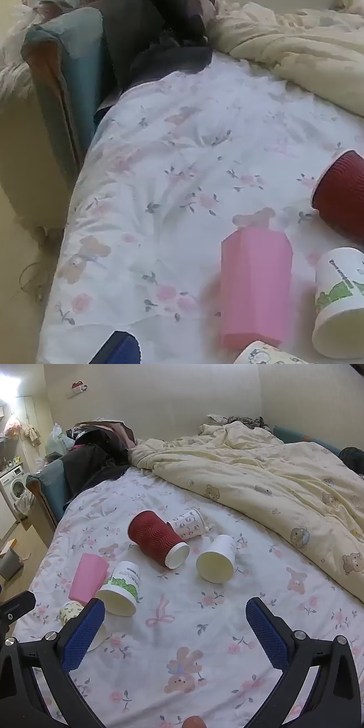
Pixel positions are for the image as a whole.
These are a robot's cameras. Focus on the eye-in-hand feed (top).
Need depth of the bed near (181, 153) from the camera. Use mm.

500 millimeters, roughly.

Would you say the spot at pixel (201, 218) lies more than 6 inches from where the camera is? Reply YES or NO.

YES

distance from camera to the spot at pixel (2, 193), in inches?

Looks like 53.9 inches.

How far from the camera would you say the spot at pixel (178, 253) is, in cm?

The depth is 34.0 centimeters.

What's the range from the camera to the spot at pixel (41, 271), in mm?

The depth is 988 millimeters.

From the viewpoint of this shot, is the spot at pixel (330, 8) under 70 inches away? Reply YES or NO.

YES

